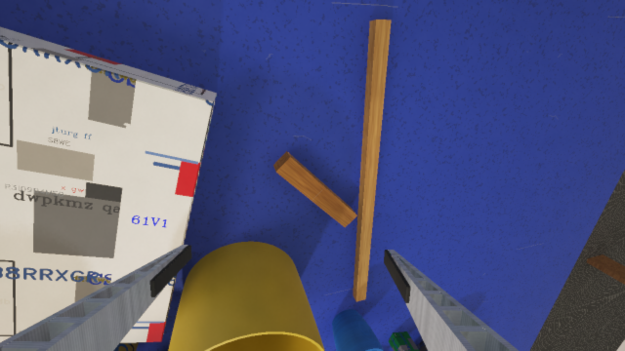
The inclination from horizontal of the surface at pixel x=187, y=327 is 89 deg.
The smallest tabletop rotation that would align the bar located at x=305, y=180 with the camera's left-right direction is 46 deg.
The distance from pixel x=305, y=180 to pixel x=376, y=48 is 0.120 meters.
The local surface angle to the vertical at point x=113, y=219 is 90 deg.
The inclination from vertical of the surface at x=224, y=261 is 2 deg.
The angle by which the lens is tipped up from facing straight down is 29 deg.
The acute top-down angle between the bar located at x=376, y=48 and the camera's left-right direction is 89 deg.
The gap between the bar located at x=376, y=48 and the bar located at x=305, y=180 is 0.008 meters.
